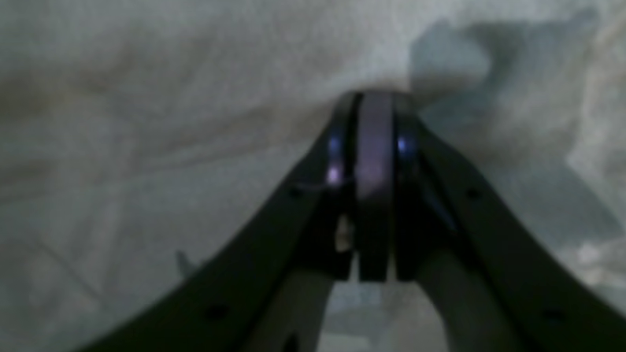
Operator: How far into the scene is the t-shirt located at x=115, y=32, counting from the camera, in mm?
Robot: I'd estimate 121 mm.
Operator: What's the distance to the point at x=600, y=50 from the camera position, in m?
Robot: About 0.092 m from the camera.
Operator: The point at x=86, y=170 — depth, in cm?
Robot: That's 14.6 cm.
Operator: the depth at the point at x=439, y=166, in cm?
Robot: 8.6 cm.
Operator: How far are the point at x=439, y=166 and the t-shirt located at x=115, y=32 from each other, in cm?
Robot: Close to 9.2 cm.
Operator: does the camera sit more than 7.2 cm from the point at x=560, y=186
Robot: Yes
